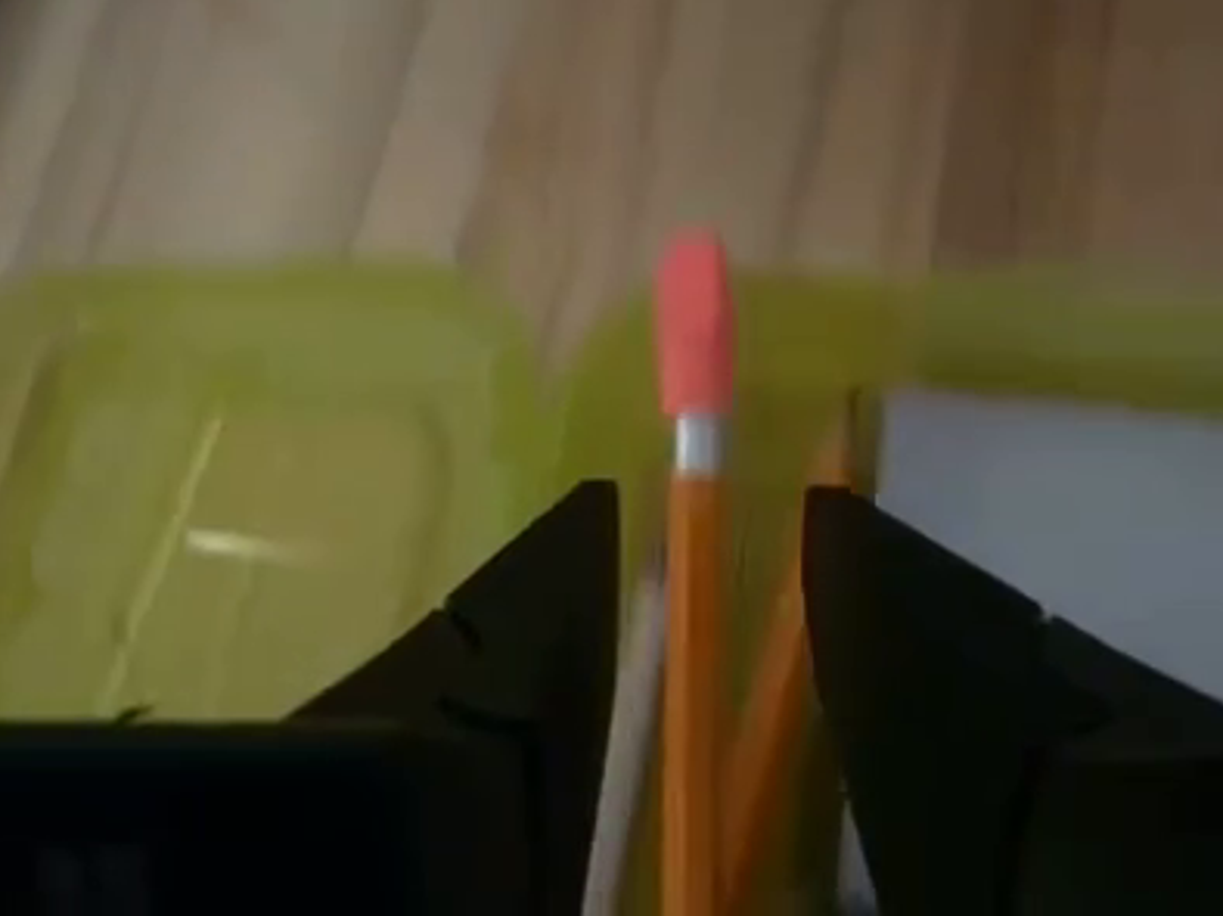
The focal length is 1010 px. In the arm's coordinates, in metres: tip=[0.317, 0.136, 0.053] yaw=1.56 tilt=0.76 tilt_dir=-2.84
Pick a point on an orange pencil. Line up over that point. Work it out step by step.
Orange pencil: pixel (774, 703)
Going straight down, the gripper lands at: (805, 612)
Error right in the picture ≈ -0.005 m
Error up in the picture ≈ -0.015 m
Picture right, in the arm's axes = (cos(yaw), sin(yaw)) = (cos(1.56), sin(1.56)) = (0.011, 1.000)
Picture up, in the arm's axes = (-sin(yaw), cos(yaw)) = (-1.000, 0.011)
Move = error right × picture right + error up × picture up = -0.005 × (0.011, 1.000) + (-0.015) × (-1.000, 0.011) = (0.015, -0.005) m
New position = tip + move = (0.317, 0.136) + (0.015, -0.005) = (0.332, 0.131) m
Distance to move = √(0.015² + (-0.005)²) = 0.016 m
Lined up to begin with (within 0.02 m)? 0.016 < 0.02, so yes
